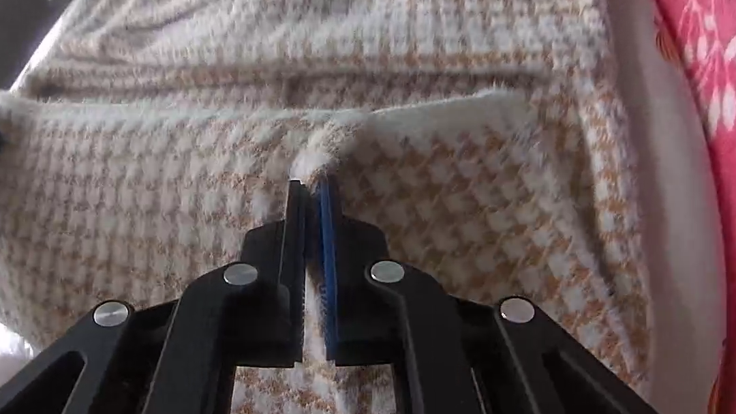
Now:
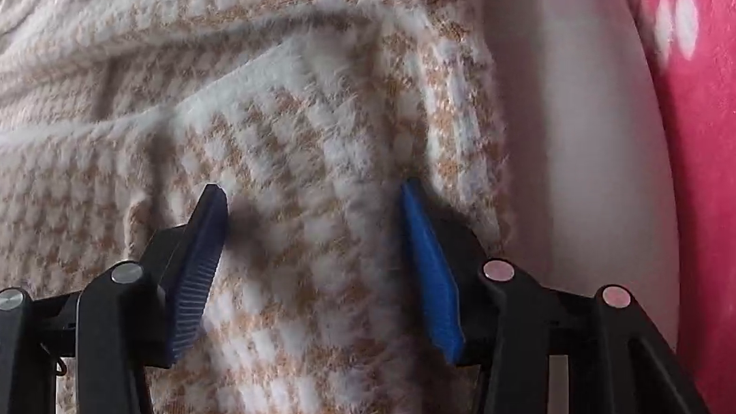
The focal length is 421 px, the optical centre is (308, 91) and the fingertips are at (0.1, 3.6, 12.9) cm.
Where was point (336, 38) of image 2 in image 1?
[527, 94]
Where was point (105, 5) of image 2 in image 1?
[310, 28]
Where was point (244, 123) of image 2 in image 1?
[462, 153]
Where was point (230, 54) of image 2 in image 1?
[419, 93]
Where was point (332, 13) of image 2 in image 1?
[532, 73]
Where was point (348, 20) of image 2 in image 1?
[536, 81]
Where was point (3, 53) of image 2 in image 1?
[146, 47]
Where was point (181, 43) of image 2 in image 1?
[370, 76]
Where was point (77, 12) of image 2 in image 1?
[271, 27]
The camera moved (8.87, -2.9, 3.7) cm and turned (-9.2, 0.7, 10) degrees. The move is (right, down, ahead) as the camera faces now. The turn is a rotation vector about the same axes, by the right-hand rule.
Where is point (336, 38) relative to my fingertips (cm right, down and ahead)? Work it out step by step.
In image 1: (527, 94)
Lens distortion: too large to triangulate
Estimated depth ≈ 14.0 cm
Right of the camera = (x - centre x) * depth / focal length = (336 - 308) * 14.0 / 421 = 0.9 cm
Down from the camera = (y - centre y) * depth / focal length = (38 - 91) * 14.0 / 421 = -1.8 cm
From the fingertips = (right, down, depth) - fingertips = (0.9, -1.8, 14.0) - (0.1, 3.6, 12.9) = (0.8, -5.4, 1.1) cm
Is that point where the fingertips would close? no
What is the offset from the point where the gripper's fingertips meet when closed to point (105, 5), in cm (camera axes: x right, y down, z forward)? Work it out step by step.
In image 1: (310, 28)
Lens distortion: too large to triangulate
Estimated depth ≈ 18.7 cm
Right of the camera ≈ -10.0 cm
Down from the camera ≈ -4.2 cm
From the fingertips = (right, down, depth) - fingertips = (-10.0, -4.2, 18.7) - (0.1, 3.6, 12.9) = (-10.1, -7.8, 5.8) cm
Is that point where the fingertips would close? no
